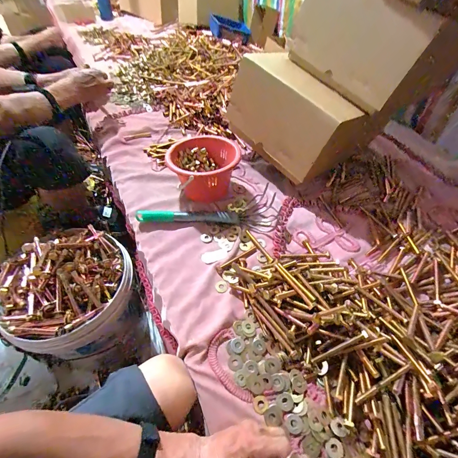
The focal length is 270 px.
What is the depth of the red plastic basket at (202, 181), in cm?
68.0
